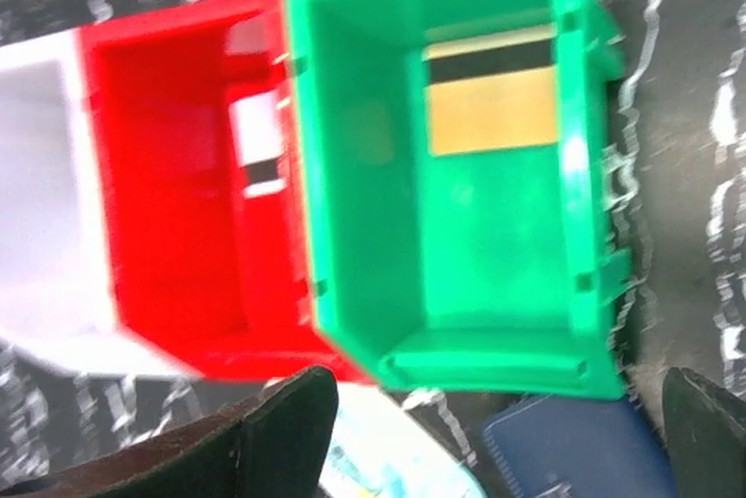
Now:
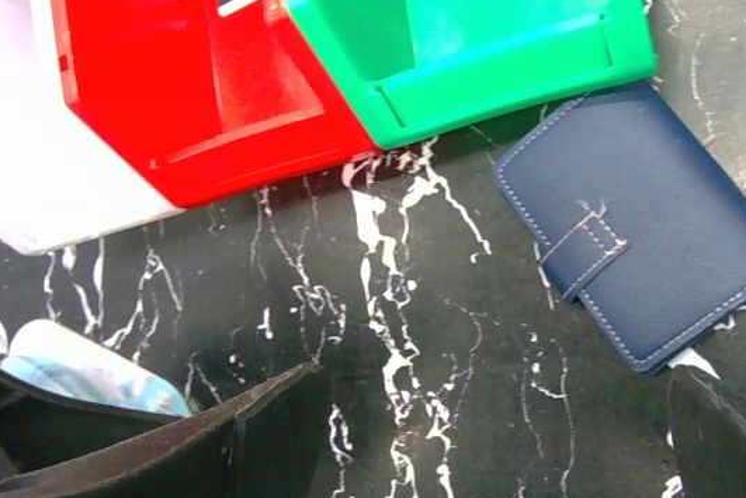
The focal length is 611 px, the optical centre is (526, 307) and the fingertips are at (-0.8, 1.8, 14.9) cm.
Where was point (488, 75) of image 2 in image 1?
[483, 373]
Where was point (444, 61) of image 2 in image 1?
[447, 354]
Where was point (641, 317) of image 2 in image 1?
out of view
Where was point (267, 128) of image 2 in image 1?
[285, 356]
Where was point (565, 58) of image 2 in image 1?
[547, 378]
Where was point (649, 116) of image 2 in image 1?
[614, 418]
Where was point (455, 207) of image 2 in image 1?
[447, 422]
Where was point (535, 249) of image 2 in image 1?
[511, 493]
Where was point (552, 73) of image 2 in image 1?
[535, 381]
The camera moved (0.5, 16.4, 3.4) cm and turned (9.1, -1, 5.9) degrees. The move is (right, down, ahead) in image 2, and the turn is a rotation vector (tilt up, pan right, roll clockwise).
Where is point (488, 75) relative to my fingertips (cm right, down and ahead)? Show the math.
Match in image 1: (483, 373)
Lens distortion: small
Corrected for the turn = (483, 373) rotated by (-9.1, 1, -5.9) degrees = (505, 477)
Shift in y = 477 - 75 = 402 px
Pixels from centre = 477 - 307 = 170 px
Depth = (focal length * move down - pixels from centre * move ahead) / shift = (611 * 16.4 - 170 * 3.4) / 402 = (10020.4 - 578) / 402 = 9442.4 / 402 = 23.5 cm
Right of the camera = (x - centre x) * depth / focal length = (488 - 526) * 23.5 / 611 = -1.5 cm
Down from the camera = (y - centre y) * depth / focal length = (75 - 307) * 23.5 / 611 = -8.9 cm
Offset = (right, down, depth) - fingertips = (-1.5, -8.9, 23.5) - (-0.8, 1.8, 14.9) = (-0.7, -10.7, 8.6) cm
If I closed now, would that point be between the fingertips? no
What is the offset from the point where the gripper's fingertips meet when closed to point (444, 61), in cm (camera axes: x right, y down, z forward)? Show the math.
Match in image 1: (447, 354)
Lens distortion: small
Corrected for the turn = (447, 354) rotated by (-9.1, 1, -5.9) degrees = (466, 461)
Shift in y = 461 - 61 = 400 px
Pixels from centre = 461 - 307 = 154 px
Depth = (focal length * move down - pixels from centre * move ahead) / shift = (611 * 16.4 - 154 * 3.4) / 400 = (10020.4 - 523.6) / 400 = 9496.8 / 400 = 23.7 cm
Right of the camera = (x - centre x) * depth / focal length = (444 - 526) * 23.7 / 611 = -3.2 cm
Down from the camera = (y - centre y) * depth / focal length = (61 - 307) * 23.7 / 611 = -9.5 cm
Offset = (right, down, depth) - fingertips = (-3.2, -9.5, 23.7) - (-0.8, 1.8, 14.9) = (-2.4, -11.3, 8.8) cm
If I closed now, would that point be between the fingertips? no
